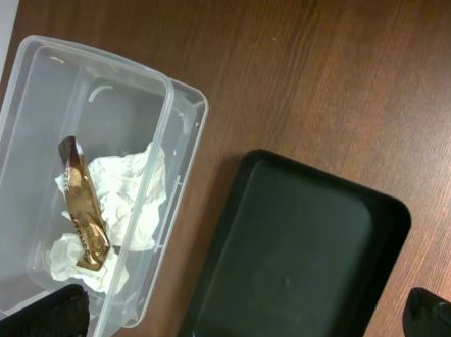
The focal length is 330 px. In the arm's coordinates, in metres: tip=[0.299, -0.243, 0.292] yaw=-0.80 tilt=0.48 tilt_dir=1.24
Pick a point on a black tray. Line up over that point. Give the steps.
Black tray: at (311, 232)
Spot straight below the gripper: (303, 210)
Gap right in the image: about 0.010 m
Gap up in the image: about -0.025 m
Image right, in the arm's axes = (cos(yaw), sin(yaw)) = (cos(-0.80), sin(-0.80)) = (0.697, -0.717)
Image up, in the arm's axes = (-sin(yaw), cos(yaw)) = (0.717, 0.697)
Move = gap right * image right + gap up * image up = 0.010 * (0.697, -0.717) + (-0.025) * (0.717, 0.697) = (-0.011, -0.025) m
New position = tip + move = (0.299, -0.243) + (-0.011, -0.025) = (0.288, -0.268) m
Distance to move = sqrt((-0.011)^2 + (-0.025)^2) = 0.027 m
Lined up already (within 0.02 m)? 0.027 >= 0.02, so no
